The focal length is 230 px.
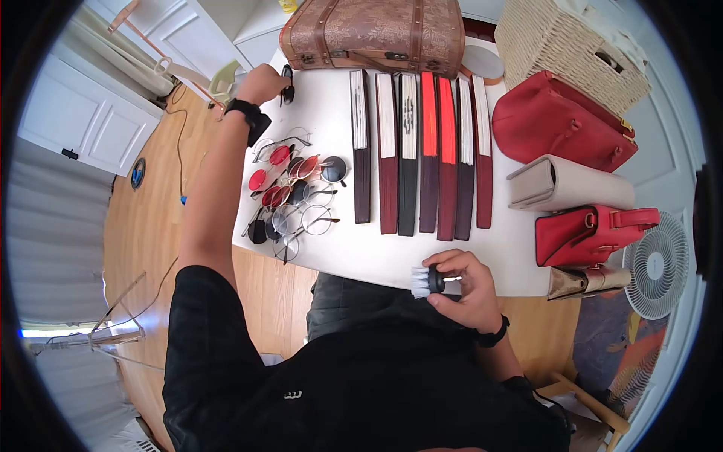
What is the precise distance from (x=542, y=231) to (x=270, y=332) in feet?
4.126

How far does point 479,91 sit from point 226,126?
18.54 inches

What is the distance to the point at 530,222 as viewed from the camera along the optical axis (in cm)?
34.3

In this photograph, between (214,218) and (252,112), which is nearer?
(214,218)

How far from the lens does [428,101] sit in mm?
382

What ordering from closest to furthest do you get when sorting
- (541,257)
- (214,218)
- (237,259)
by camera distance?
(214,218)
(541,257)
(237,259)

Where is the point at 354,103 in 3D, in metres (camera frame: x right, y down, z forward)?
(-0.009, -0.232, 0.406)

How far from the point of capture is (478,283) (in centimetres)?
27.8

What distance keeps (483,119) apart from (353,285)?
1.449 ft

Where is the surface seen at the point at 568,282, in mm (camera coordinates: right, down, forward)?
(369, 104, 272)

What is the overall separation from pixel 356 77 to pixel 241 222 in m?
0.382

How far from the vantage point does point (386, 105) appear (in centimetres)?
39.5

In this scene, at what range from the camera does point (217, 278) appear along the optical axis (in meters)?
0.252

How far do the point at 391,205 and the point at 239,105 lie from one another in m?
0.308

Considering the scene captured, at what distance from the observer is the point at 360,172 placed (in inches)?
15.58

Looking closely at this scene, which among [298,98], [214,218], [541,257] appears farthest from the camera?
[298,98]

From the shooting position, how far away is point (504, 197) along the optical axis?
35.6 centimetres

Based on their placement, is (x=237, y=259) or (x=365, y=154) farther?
(x=237, y=259)

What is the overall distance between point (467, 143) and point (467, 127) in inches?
1.33

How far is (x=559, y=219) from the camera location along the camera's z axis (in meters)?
0.283

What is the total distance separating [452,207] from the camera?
364 millimetres

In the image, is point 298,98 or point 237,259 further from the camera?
point 237,259

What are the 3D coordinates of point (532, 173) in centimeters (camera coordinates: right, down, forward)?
(25.1, -7.2, 26.0)
